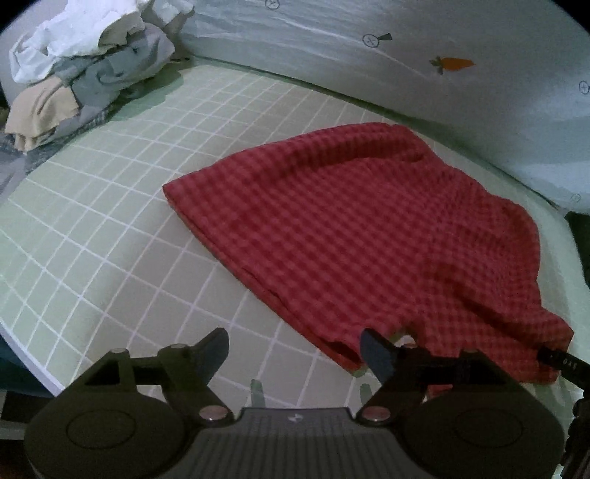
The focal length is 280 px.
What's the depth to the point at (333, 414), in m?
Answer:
The point at (333, 414) sits about 0.058 m away.
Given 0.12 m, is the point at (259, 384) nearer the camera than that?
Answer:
Nope
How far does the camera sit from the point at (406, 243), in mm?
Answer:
298 mm from the camera.
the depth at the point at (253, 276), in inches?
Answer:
Estimated at 9.9 in.
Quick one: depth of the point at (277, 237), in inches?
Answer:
About 10.9 in from the camera.
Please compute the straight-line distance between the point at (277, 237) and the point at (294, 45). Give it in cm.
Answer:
The distance is about 41.0 cm.
